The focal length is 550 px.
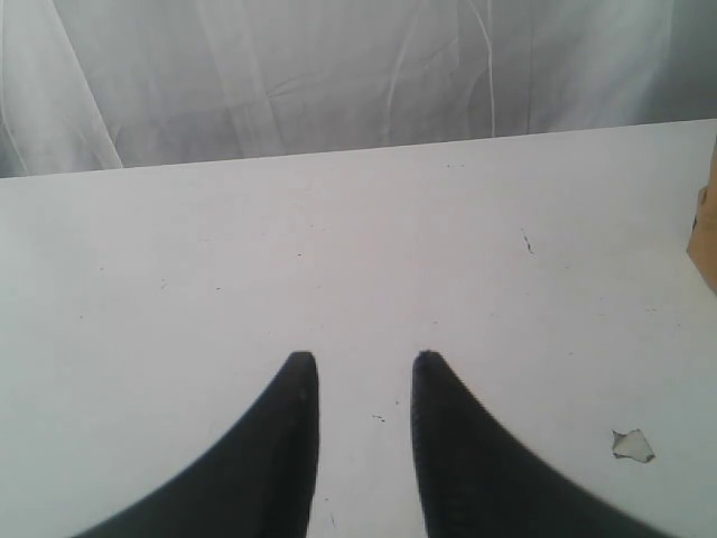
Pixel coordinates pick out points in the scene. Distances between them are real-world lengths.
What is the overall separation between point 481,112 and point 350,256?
1.259 feet

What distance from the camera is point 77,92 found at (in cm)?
80.7

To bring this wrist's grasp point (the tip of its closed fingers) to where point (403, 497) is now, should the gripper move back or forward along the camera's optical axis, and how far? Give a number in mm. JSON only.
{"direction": "forward", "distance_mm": 173}

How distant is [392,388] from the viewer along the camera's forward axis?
0.36 meters

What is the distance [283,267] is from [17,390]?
0.22 metres

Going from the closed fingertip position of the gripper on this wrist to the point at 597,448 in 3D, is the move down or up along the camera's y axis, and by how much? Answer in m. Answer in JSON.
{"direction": "down", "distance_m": 0.080}

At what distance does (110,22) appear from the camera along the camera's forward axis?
0.75 metres

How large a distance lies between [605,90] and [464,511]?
787 mm

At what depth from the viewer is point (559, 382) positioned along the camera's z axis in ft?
1.15

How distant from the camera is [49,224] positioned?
66.0cm

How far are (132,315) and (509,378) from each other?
0.31m

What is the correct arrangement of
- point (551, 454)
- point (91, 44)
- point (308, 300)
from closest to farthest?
point (551, 454) < point (308, 300) < point (91, 44)

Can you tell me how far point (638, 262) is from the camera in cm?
45.0

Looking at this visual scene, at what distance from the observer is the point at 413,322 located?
41.8 cm

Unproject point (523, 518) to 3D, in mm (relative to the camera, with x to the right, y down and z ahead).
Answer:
(19, 31, 62)

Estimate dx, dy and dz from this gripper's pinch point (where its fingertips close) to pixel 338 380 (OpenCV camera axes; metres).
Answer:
(-0.014, 0.060, 0.254)

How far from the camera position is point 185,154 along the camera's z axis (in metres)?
0.84

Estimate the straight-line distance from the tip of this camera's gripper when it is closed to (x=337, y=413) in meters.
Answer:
0.24

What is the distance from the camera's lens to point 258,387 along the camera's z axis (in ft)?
1.24

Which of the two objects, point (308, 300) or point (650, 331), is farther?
point (308, 300)

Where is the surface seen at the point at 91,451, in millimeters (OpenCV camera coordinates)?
(-164, 128, 345)

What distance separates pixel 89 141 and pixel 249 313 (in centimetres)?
55.0

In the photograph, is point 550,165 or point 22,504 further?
point 550,165

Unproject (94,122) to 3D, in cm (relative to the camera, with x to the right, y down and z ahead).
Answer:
(-39.1, -18.1, 83.0)

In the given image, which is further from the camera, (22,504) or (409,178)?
(409,178)

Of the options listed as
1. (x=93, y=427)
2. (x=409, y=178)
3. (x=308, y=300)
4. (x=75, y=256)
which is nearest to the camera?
(x=93, y=427)

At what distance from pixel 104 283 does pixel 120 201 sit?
0.20m
